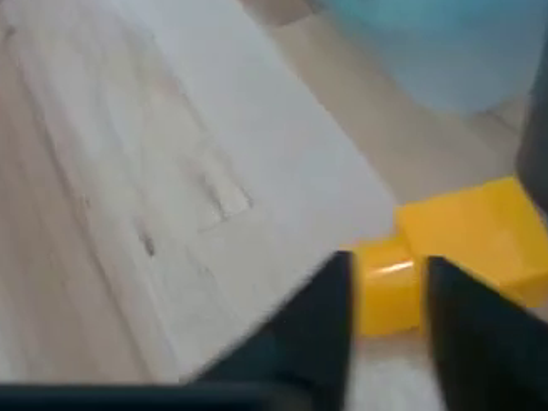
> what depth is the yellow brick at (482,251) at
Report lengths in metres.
0.141 metres
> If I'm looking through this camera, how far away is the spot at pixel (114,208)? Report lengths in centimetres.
19.9 centimetres
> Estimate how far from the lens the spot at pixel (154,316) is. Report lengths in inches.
6.9 inches
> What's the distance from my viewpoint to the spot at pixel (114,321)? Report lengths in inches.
6.9 inches
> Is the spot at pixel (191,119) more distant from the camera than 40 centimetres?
Nope
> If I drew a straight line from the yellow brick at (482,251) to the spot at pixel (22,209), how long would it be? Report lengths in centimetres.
15.6 centimetres
